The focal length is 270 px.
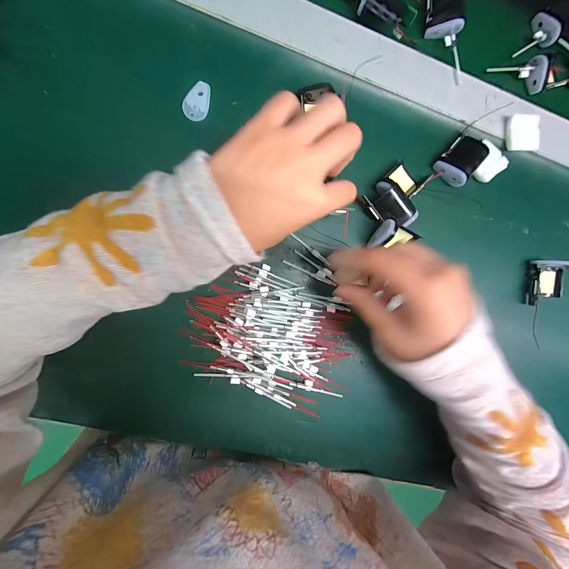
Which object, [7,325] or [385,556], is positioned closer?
[7,325]

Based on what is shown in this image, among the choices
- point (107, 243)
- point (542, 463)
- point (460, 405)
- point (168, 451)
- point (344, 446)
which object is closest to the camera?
point (107, 243)

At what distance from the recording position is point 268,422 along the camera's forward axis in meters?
0.278

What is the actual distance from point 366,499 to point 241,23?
0.470 meters

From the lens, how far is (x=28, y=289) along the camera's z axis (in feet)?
0.432

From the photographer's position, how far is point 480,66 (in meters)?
0.296

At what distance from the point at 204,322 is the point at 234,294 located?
0.038 m

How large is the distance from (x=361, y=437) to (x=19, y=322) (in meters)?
0.309

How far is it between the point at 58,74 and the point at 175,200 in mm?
217

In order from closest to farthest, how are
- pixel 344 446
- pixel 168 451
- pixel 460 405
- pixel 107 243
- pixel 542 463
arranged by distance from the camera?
pixel 107 243 → pixel 460 405 → pixel 542 463 → pixel 168 451 → pixel 344 446

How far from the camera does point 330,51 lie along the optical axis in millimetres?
260

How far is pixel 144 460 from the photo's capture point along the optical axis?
9.59 inches

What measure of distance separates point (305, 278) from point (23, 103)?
0.289m

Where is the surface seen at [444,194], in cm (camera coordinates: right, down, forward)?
(19.1, -10.8, 32.0)

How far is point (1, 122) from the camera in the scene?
0.745ft

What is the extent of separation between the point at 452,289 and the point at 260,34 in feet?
0.925

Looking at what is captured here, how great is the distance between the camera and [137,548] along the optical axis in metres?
0.179

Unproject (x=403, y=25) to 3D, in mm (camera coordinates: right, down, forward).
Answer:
(126, -274, 280)

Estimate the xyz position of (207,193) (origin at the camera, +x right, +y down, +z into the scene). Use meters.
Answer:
(-0.039, -0.046, 0.138)

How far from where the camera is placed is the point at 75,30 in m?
0.232

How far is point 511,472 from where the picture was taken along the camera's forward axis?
7.92 inches

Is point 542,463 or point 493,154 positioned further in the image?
point 493,154

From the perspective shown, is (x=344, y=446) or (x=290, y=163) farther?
(x=344, y=446)
